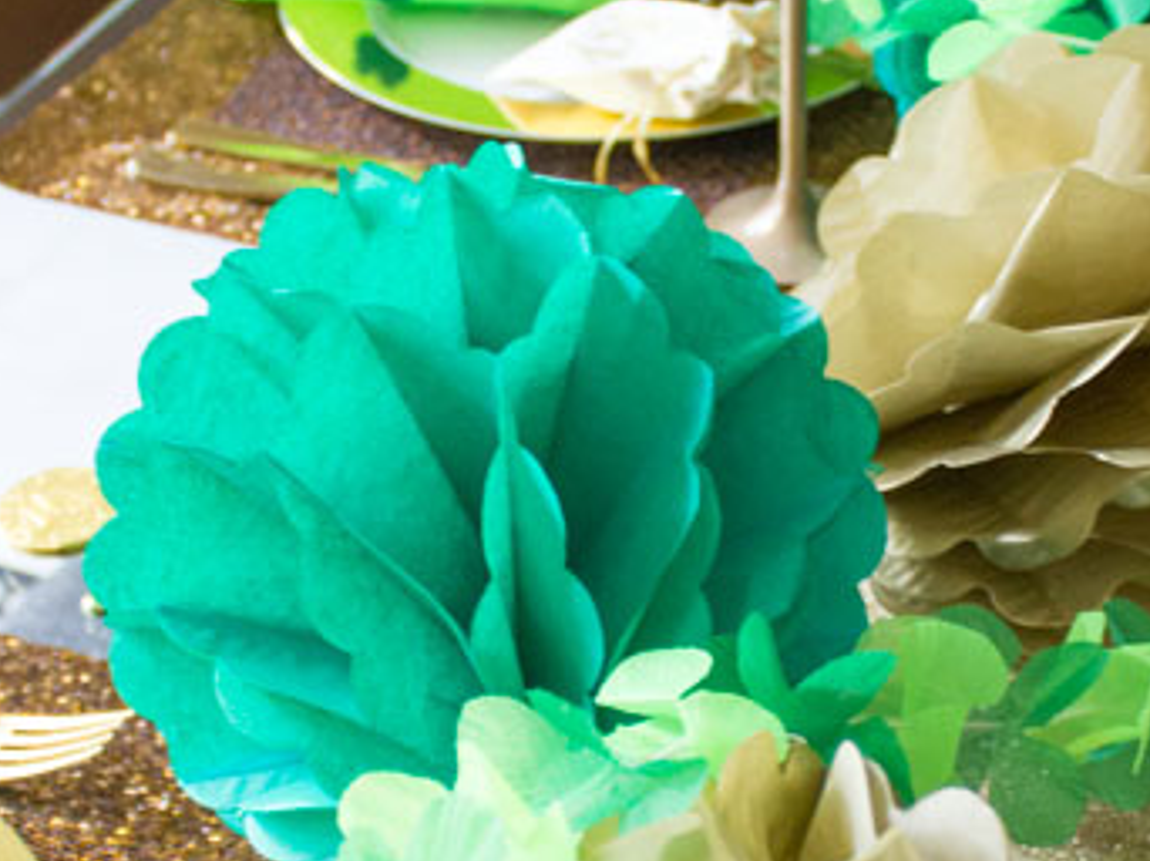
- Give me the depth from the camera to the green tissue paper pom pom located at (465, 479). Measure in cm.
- Maybe 83.7 cm.
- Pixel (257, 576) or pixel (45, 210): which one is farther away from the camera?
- Pixel (45, 210) is the more distant one.
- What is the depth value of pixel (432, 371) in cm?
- Looks like 83.4 cm.
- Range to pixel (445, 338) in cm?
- Roughly 83.5 cm from the viewpoint.
